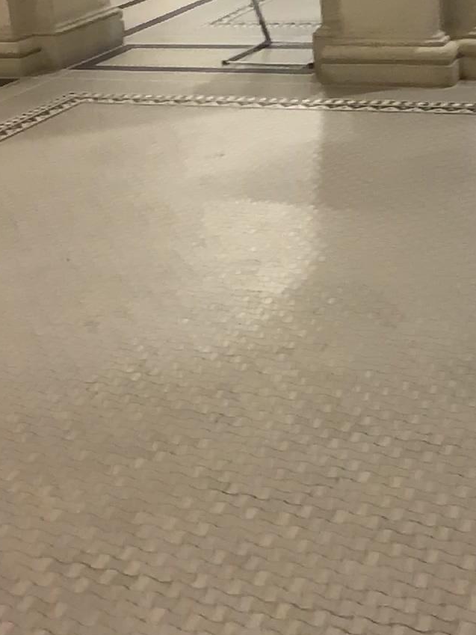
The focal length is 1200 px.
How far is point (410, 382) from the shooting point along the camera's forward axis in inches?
124

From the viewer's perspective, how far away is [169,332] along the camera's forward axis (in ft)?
11.8

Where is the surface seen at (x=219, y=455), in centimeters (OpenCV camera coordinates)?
(-4, 33, 292)

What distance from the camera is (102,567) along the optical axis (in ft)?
8.46

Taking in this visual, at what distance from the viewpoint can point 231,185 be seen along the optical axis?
477cm

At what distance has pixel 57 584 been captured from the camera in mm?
2542

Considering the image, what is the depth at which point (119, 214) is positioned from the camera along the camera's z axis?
4.60 meters

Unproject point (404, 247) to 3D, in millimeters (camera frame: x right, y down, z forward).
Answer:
(560, -232, 4008)

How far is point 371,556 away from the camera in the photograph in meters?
2.50

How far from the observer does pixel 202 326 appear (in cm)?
360

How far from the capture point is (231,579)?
249 cm
